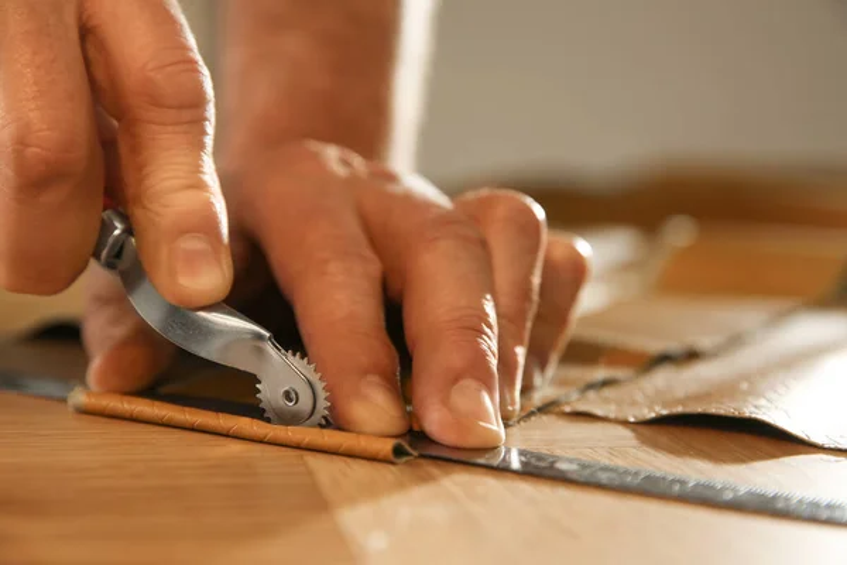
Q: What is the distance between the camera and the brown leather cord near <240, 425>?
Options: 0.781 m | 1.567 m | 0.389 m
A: 0.389 m
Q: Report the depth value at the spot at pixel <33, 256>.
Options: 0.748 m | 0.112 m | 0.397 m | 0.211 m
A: 0.397 m
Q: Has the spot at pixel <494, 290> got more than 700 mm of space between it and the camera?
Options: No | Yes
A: No
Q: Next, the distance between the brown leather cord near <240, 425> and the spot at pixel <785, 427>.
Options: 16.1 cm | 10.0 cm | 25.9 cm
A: 16.1 cm
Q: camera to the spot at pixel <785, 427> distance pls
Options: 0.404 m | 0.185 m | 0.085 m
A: 0.404 m
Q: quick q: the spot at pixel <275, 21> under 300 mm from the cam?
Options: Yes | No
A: No
